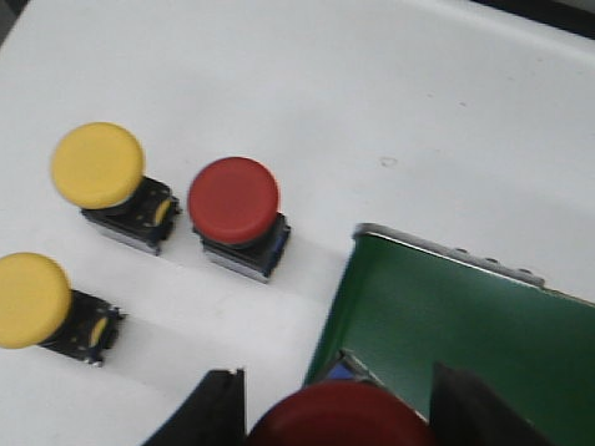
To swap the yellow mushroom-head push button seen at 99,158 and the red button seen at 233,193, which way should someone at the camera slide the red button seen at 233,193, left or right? Left
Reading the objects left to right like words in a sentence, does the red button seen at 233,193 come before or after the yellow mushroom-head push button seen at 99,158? After
